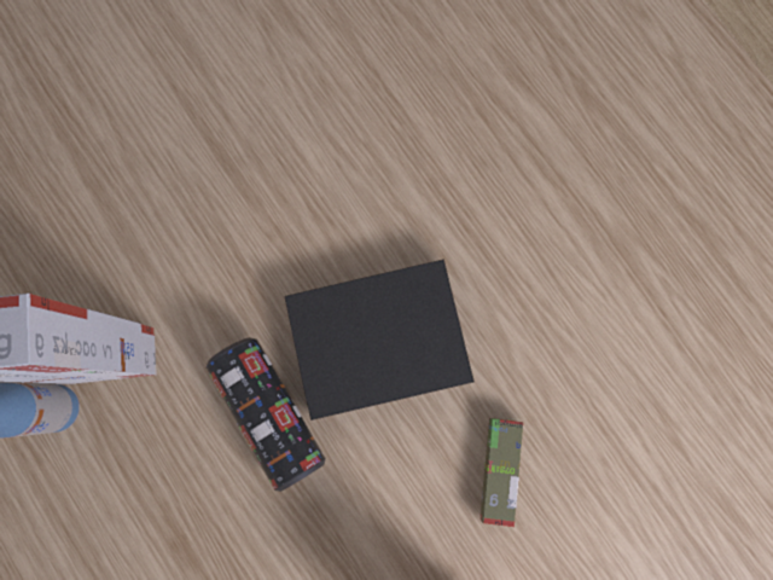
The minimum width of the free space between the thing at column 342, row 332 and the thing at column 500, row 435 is 36 millimetres.
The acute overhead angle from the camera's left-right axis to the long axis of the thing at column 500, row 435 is 83 deg.
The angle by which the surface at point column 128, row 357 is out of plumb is 0 deg.
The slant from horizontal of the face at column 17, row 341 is 0 deg.
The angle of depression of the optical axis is 82 deg.
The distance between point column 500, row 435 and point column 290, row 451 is 188 millimetres.
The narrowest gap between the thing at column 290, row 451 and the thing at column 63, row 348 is 56 millimetres.
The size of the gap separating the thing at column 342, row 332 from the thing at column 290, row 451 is 5 millimetres.
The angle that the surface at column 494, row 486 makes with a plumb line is 90 deg.
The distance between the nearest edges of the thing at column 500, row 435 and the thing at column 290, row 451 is 145 millimetres.
